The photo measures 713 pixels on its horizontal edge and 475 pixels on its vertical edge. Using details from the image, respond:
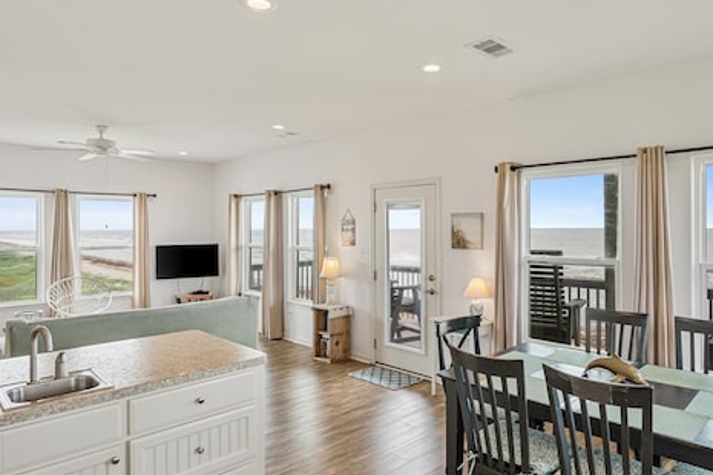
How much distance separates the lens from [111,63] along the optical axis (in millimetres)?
3656

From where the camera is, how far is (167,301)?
849 centimetres

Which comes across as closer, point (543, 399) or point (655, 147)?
point (543, 399)

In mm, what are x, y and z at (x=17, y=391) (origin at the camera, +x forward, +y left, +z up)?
(2279, 1499, -686)

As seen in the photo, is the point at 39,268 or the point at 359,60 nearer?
the point at 359,60

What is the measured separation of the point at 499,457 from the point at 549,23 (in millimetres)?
2437

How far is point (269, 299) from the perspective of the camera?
24.2ft

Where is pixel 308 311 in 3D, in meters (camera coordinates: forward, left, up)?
(7.00, 0.66, -1.06)

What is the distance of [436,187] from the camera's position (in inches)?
202

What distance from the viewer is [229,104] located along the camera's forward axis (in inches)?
190

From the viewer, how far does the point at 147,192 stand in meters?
8.28

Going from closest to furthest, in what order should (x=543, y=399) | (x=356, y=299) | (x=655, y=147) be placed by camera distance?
(x=543, y=399) → (x=655, y=147) → (x=356, y=299)

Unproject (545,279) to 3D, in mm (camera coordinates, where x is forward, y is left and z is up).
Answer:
(4318, -1737, -386)

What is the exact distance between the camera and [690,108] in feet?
10.9

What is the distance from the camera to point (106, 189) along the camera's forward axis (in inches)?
312

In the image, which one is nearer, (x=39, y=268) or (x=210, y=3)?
(x=210, y=3)

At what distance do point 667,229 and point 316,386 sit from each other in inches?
140

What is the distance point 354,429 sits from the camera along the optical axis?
395cm

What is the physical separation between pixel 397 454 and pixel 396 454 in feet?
0.04

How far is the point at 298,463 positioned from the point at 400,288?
8.64 ft

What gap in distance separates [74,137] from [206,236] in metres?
2.92

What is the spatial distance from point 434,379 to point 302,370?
1691 mm

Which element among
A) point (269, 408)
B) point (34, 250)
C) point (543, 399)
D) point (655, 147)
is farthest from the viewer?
point (34, 250)
